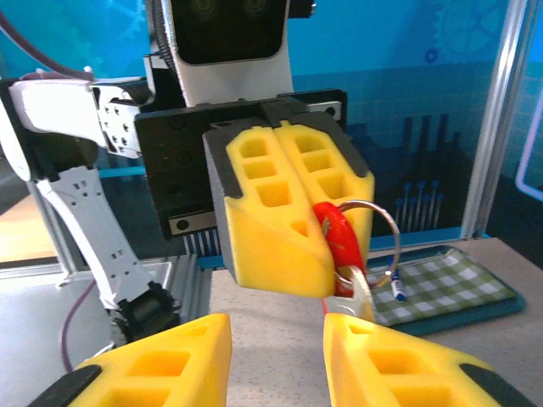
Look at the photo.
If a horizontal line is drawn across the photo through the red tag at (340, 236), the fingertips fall below it.
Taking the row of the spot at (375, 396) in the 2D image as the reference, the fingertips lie above it.
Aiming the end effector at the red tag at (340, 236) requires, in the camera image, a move up.
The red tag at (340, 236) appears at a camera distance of 9.0 centimetres.
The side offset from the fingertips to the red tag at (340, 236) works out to 1.7 centimetres right.
